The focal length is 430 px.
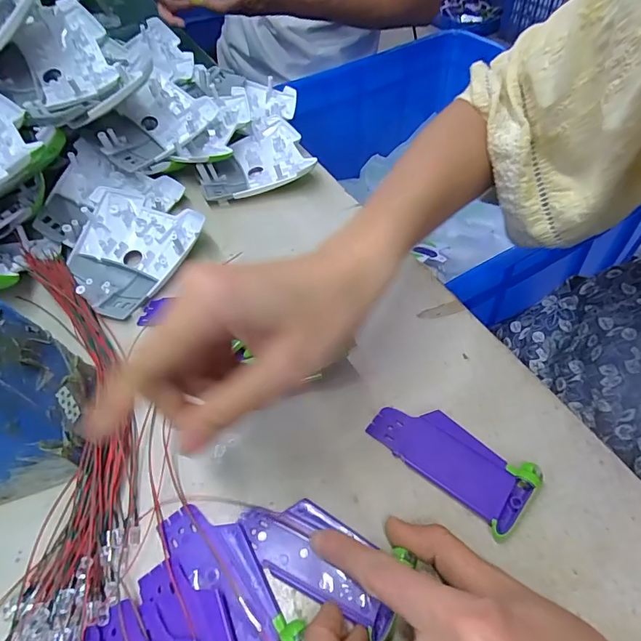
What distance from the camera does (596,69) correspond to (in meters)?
0.241

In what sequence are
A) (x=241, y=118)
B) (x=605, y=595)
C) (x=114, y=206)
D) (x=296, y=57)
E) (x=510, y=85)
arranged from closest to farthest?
1. (x=605, y=595)
2. (x=510, y=85)
3. (x=114, y=206)
4. (x=241, y=118)
5. (x=296, y=57)

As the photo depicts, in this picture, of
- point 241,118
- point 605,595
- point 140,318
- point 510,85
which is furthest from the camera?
point 241,118

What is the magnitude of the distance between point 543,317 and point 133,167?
39.2 centimetres

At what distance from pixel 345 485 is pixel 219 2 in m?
0.608

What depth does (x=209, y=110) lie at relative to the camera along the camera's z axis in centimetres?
40.9

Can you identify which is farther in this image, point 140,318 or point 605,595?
point 140,318

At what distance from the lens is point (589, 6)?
0.232 metres

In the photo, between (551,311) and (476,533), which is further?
(551,311)

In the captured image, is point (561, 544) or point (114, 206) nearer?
point (561, 544)

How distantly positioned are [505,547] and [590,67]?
26.5 cm

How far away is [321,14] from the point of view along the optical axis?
2.056ft

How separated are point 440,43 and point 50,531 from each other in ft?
2.797

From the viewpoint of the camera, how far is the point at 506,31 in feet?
6.451

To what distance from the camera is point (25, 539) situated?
231 millimetres

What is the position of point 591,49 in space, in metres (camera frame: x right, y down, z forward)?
(0.150, -0.150, 0.238)

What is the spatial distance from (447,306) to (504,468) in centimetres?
12.1

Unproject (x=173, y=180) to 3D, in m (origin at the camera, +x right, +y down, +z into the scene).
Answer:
(-0.140, -0.133, 0.409)

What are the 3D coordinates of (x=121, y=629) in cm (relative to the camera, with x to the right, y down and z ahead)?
(-9.3, 14.3, 20.0)

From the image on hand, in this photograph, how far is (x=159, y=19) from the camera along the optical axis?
539mm

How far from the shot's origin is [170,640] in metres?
0.194

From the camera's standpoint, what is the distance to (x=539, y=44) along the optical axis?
264 mm

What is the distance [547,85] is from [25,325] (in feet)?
1.077
